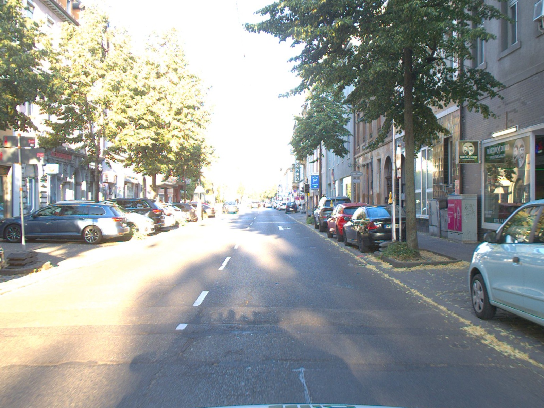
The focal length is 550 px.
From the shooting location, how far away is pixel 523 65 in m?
15.0

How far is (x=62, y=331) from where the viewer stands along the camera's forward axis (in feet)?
22.2

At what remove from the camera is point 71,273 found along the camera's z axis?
12968 millimetres

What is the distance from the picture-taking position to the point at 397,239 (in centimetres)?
1513

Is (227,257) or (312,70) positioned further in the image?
(227,257)

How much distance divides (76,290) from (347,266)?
651cm

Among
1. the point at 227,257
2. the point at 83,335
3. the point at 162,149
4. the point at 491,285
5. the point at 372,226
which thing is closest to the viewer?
the point at 83,335

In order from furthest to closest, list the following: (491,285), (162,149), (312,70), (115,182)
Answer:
1. (115,182)
2. (162,149)
3. (312,70)
4. (491,285)

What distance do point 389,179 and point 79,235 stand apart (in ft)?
59.4

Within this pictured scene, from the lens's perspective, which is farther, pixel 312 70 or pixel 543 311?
pixel 312 70

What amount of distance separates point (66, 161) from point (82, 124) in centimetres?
1062

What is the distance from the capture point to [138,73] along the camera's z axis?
22401 millimetres

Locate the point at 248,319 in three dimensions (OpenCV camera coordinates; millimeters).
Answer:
(-310, 1449, 7227)

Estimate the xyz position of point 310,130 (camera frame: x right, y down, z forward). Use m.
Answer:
(2.64, -4.75, 36.99)

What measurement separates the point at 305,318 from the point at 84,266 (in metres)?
8.83

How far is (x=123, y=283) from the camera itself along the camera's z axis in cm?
1098

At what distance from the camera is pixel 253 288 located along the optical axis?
32.6ft

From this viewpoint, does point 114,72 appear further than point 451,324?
Yes

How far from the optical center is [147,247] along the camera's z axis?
64.7 ft

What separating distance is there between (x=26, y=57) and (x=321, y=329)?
30.9 feet

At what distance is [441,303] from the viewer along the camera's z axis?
28.2 ft

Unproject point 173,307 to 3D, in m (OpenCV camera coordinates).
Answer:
(-1.45, 1.45, 8.15)

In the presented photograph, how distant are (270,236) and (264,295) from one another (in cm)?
1560
